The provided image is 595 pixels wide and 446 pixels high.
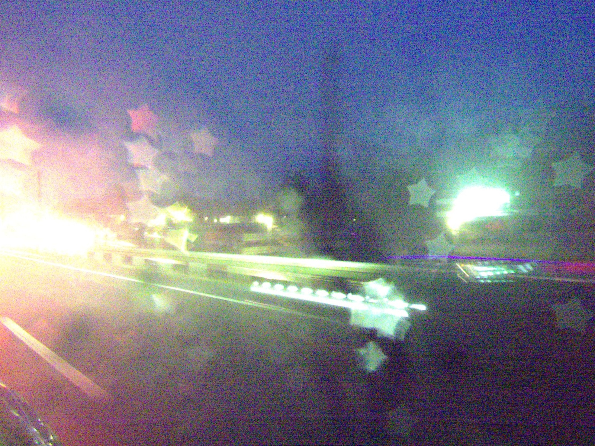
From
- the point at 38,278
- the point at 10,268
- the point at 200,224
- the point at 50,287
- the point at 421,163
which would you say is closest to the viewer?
the point at 50,287

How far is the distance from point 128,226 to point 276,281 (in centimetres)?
4039

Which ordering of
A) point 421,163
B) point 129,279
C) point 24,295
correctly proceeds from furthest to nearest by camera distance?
point 421,163
point 129,279
point 24,295

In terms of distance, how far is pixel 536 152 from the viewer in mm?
31053

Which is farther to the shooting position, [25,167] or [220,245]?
[220,245]

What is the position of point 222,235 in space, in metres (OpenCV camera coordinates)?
(-13.41, 2.22, 67.39)

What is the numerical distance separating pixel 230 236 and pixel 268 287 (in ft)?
131

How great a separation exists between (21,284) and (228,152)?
11220mm

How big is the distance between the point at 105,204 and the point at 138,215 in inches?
727

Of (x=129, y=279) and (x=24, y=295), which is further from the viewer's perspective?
(x=129, y=279)

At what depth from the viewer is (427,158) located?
2574cm

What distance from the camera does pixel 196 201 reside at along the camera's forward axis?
153ft

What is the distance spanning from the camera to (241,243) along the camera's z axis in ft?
198

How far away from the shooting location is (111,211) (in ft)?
232

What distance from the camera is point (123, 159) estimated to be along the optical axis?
3471mm

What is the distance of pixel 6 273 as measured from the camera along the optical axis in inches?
555

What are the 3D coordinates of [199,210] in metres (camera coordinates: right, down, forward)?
(-12.37, -1.52, 47.69)

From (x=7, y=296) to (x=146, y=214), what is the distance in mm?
53282

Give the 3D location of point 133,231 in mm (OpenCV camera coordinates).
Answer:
(-25472, 1339, 59249)

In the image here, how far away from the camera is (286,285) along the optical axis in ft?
86.9

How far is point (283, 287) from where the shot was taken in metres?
25.0

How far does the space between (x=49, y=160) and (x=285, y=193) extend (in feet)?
144

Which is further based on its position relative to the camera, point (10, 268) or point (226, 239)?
point (226, 239)
